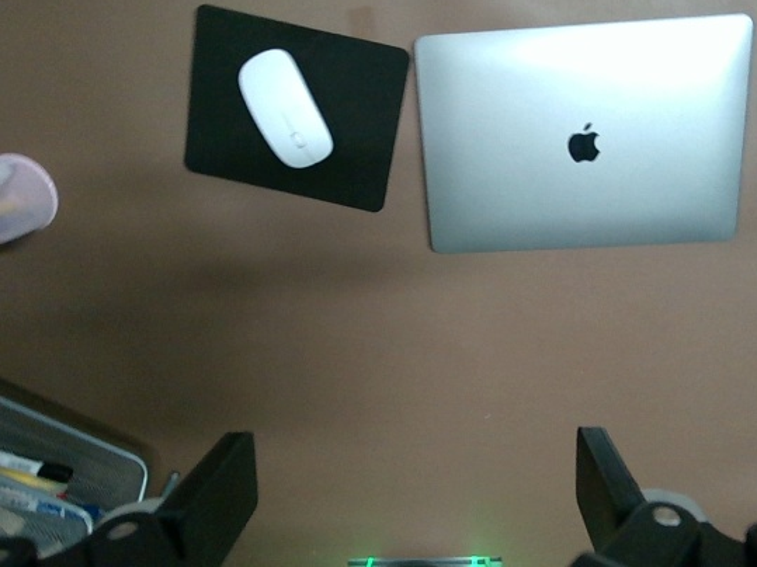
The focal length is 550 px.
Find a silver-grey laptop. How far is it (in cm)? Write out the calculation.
Pixel: (582, 135)
Edges: (423, 148), (744, 126)
Size in pixels = √((744 - 423)² + (148 - 126)²) = 322 px
Physical size ≈ 30.4 cm
Depth = focal length × physical size / size in pixels = 550 × 30.4 / 322 = 51.9 cm
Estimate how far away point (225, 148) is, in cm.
54.1
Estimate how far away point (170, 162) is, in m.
0.55
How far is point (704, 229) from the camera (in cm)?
54.0
